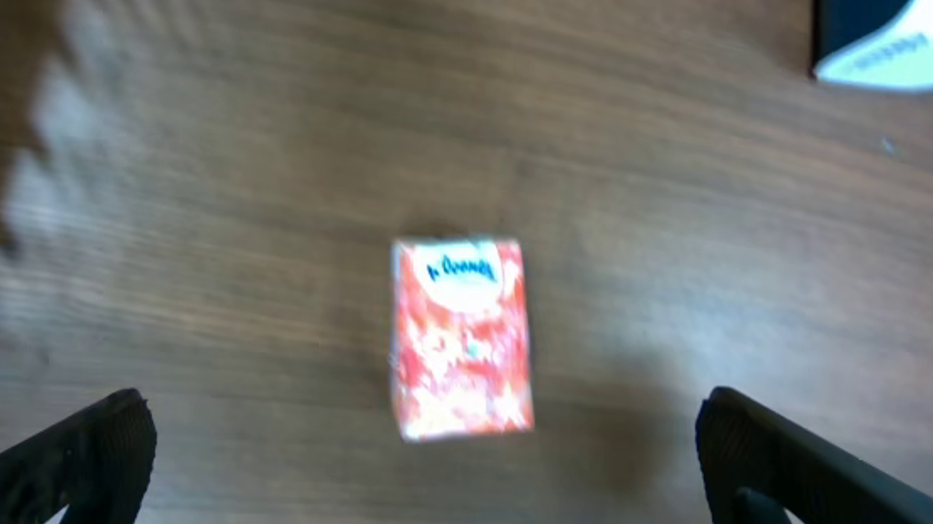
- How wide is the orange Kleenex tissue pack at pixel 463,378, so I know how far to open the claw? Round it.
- 2 inches
